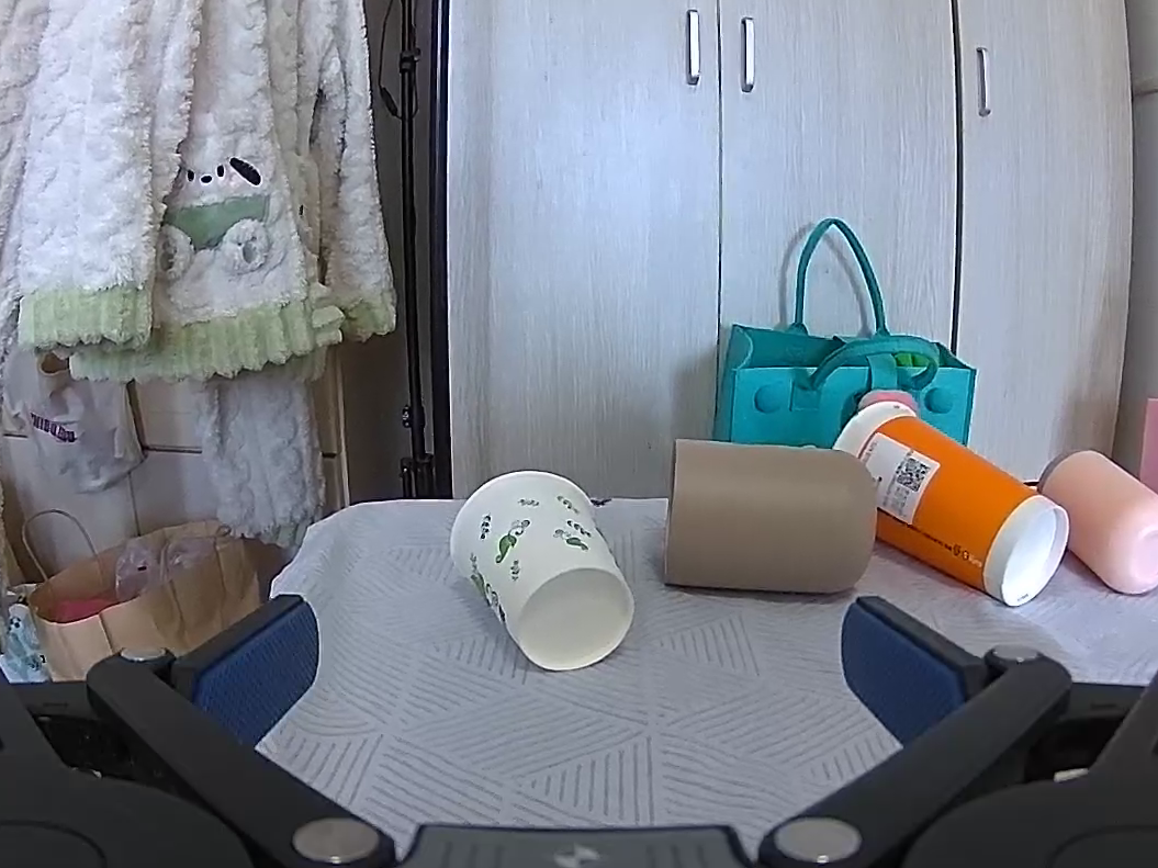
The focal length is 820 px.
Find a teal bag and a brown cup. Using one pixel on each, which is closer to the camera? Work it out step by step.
Teal bag: pixel (789, 385), depth: about 85.6 cm
Brown cup: pixel (759, 519), depth: about 38.5 cm
Depths: 38.5 < 85.6
Answer: brown cup
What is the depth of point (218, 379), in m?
0.967
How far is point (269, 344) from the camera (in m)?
0.707
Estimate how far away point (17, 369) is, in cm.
102.4
